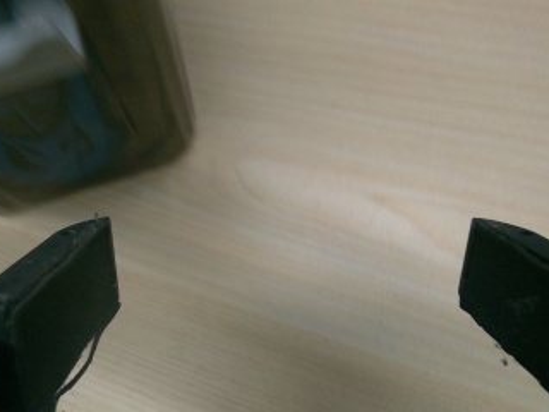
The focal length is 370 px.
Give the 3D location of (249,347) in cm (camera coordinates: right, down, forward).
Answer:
(-1.0, 5.8, 15.3)

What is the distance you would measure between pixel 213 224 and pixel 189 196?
0.068 ft

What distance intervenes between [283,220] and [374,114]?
8.1 centimetres

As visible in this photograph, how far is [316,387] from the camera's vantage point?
0.15 metres

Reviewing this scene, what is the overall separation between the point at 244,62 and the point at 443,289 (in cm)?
16.9

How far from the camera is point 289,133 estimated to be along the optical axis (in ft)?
0.67

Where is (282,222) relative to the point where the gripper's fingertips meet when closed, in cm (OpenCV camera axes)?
(0.1, 0.1, 6.6)

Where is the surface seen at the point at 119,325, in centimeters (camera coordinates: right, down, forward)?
(-6.8, 5.2, 16.0)

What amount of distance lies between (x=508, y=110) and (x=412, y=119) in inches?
1.97

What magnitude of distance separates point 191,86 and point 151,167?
0.06m

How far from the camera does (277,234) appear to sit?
17.6 cm

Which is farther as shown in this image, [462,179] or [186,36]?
[186,36]

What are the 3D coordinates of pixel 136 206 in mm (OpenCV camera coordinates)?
(-71, 0, 187)

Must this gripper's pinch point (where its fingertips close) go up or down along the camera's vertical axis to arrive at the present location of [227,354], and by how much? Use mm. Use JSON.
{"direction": "down", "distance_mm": 55}

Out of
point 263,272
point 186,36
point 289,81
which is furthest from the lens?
point 186,36

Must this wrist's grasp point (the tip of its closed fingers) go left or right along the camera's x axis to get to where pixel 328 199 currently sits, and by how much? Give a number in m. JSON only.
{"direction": "right", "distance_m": 0.023}

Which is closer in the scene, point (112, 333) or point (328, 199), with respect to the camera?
point (112, 333)

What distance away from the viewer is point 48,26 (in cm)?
9.2

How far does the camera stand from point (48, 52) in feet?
0.32

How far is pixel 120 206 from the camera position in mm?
188

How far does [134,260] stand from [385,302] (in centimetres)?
11.5

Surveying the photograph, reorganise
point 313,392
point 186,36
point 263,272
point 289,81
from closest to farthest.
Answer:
1. point 313,392
2. point 263,272
3. point 289,81
4. point 186,36

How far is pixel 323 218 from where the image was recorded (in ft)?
0.59

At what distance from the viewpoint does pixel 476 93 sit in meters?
0.21

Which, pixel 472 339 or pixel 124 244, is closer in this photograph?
pixel 472 339

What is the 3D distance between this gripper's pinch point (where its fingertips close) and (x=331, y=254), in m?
0.06

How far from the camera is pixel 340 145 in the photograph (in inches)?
7.80
